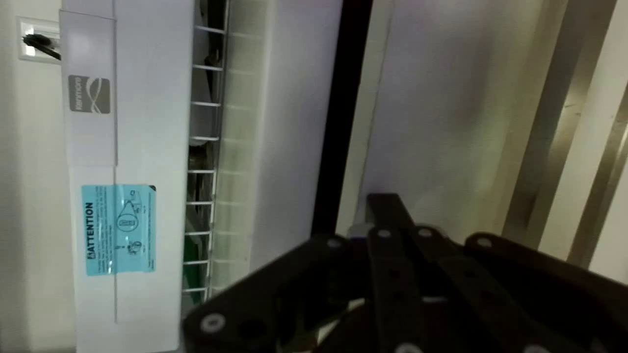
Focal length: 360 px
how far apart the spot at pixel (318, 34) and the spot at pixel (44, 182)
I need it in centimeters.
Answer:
76.8 centimeters
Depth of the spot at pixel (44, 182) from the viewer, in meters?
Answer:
0.719 meters
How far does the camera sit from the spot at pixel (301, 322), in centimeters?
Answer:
10.8 centimeters
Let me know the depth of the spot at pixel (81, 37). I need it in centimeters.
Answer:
29.5 centimeters
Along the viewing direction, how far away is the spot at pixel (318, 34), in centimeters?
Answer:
18.5 centimeters
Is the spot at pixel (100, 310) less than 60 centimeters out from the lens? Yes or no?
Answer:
yes
